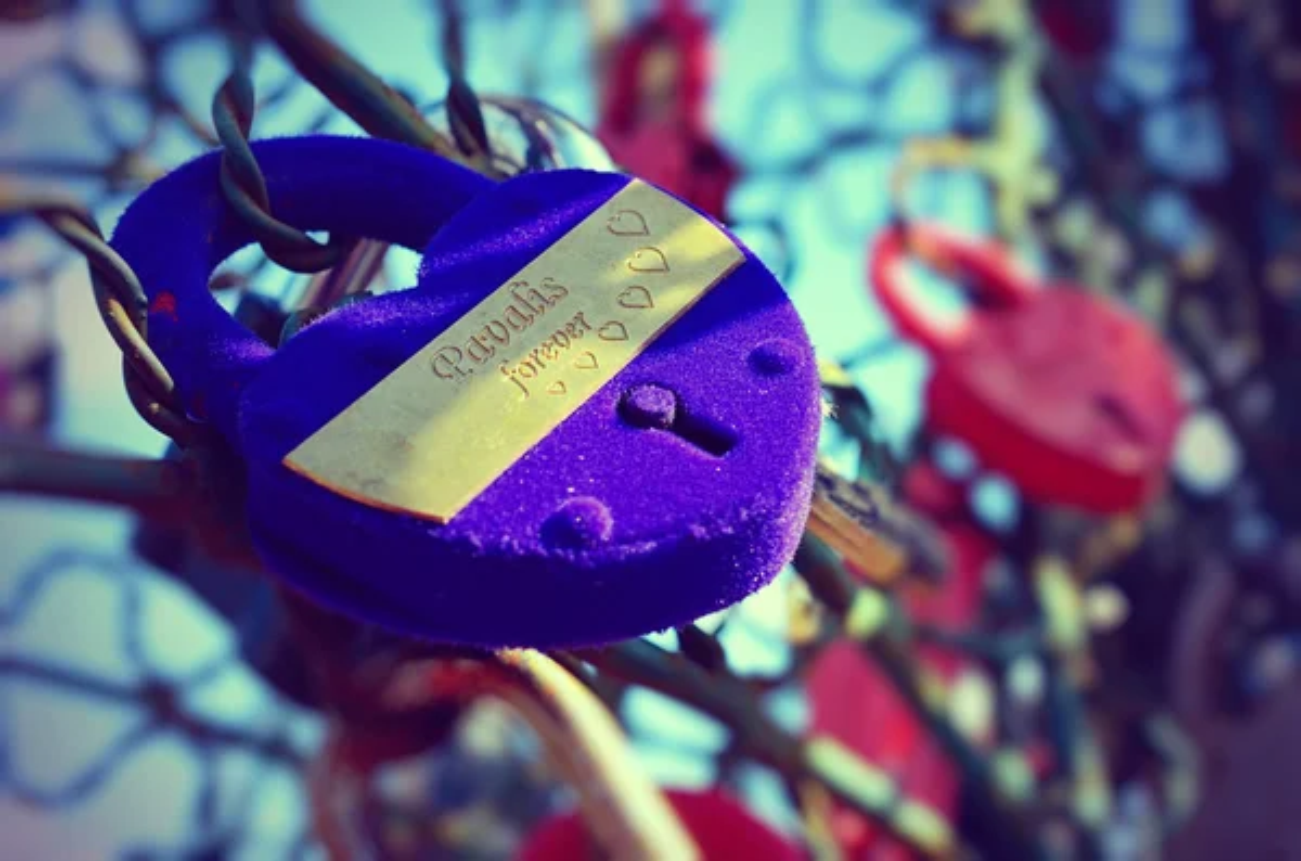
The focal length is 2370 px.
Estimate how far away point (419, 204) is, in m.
0.28
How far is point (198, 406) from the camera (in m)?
0.26
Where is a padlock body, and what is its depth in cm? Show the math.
Position in the image: (577, 467)
Endpoints: (252, 476), (816, 437)
Size in pixels = sqrt((816 - 252)^2 + (476 - 437)^2) = 565 px
Real size: about 5.8 cm
Distance = focal length * real size / size in pixels = 2370 * 5.8 / 565 = 24.3 cm
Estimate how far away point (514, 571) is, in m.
0.23
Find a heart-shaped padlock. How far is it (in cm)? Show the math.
Position in the image: (569, 495)
Endpoints: (113, 241), (803, 502)
Size in pixels = sqrt((803 - 113)^2 + (502 - 241)^2) = 738 px
Real size: about 7.7 cm
Distance = focal length * real size / size in pixels = 2370 * 7.7 / 738 = 24.7 cm
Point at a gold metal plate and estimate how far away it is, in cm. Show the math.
Position in the image: (519, 358)
Endpoints: (341, 493), (705, 220)
Size in pixels = sqrt((705 - 341)^2 + (493 - 220)^2) = 455 px
Real size: about 4.8 cm
Distance = focal length * real size / size in pixels = 2370 * 4.8 / 455 = 25.0 cm
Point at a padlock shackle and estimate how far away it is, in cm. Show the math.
Position in the image: (298, 200)
Endpoints: (150, 317), (428, 152)
Size in pixels = sqrt((428 - 150)^2 + (317 - 152)^2) = 323 px
Real size: about 3.7 cm
Distance = focal length * real size / size in pixels = 2370 * 3.7 / 323 = 27.1 cm
